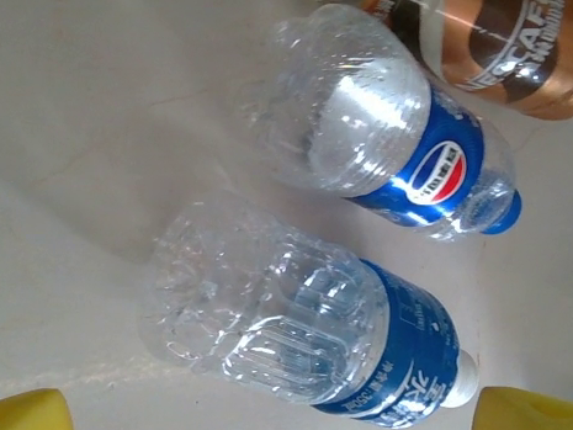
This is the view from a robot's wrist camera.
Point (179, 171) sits 19 cm from the camera.
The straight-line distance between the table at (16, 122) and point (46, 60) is 2 cm.
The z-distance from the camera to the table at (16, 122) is 16 cm.
